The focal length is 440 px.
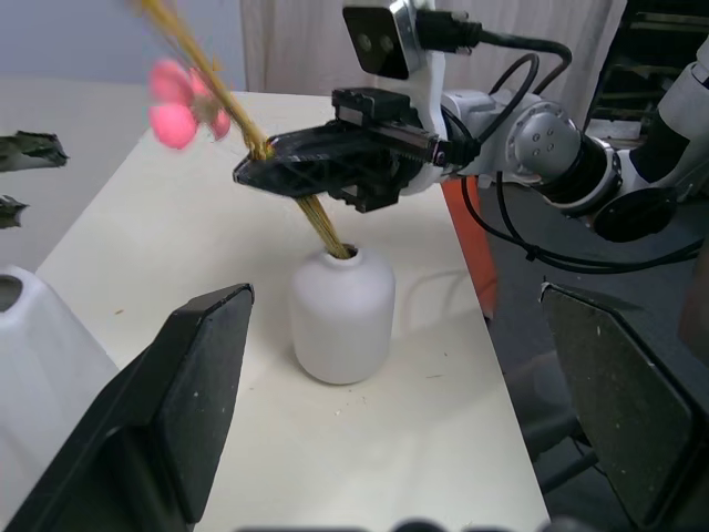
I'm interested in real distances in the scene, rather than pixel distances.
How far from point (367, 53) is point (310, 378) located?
0.208m

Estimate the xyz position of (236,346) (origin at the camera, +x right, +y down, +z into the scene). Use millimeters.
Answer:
(-25, 16, 91)

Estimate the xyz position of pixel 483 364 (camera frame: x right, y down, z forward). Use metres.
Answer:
(0.094, 0.069, 0.321)

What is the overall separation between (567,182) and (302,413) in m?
0.262

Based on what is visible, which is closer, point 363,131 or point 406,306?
point 363,131

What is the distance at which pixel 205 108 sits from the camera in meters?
0.191

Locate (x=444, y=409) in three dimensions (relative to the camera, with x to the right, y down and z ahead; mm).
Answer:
(60, 94, 293)

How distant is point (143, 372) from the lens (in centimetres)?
6.4

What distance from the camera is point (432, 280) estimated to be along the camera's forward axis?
0.387 m

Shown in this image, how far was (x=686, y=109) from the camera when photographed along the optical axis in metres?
0.287

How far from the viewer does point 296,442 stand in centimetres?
27.1

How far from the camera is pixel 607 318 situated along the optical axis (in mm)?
77

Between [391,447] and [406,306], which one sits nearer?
[391,447]

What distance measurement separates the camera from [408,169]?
0.254 metres

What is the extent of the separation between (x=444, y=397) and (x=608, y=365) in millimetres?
235

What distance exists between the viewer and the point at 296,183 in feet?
0.702

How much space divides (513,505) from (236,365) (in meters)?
0.229

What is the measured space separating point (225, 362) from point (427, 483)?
216mm

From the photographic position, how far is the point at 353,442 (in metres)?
0.273

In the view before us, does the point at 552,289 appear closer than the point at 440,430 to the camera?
Yes

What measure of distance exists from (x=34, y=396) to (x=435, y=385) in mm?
230

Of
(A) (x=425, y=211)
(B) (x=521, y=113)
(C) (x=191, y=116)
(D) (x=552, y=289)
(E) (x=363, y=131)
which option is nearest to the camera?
(D) (x=552, y=289)

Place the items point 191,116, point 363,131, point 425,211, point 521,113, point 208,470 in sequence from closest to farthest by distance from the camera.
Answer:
1. point 208,470
2. point 191,116
3. point 363,131
4. point 521,113
5. point 425,211
